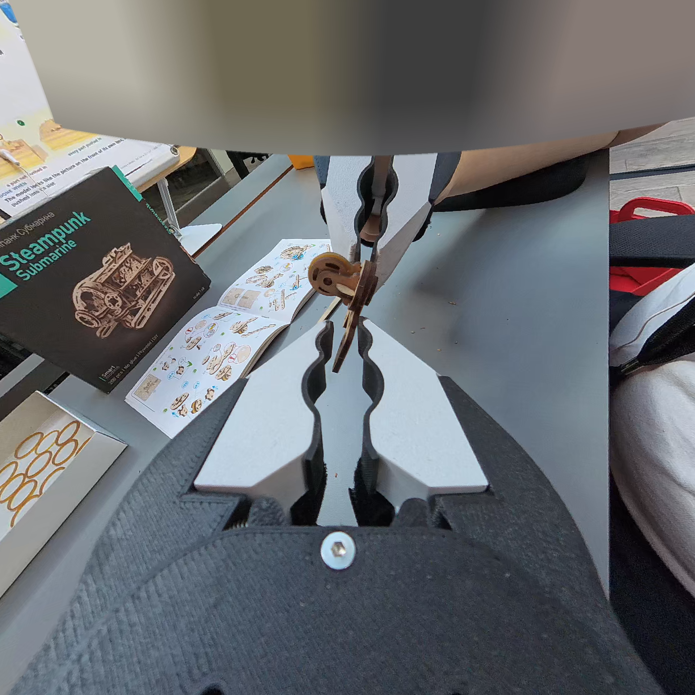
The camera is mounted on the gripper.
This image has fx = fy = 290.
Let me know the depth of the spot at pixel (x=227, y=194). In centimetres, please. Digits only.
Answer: 74.2
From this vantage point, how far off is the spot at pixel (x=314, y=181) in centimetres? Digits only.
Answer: 58.8
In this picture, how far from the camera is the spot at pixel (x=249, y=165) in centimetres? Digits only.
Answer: 350.6
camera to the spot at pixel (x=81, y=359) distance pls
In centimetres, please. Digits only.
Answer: 32.0
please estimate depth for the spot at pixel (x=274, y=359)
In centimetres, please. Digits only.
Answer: 10.4
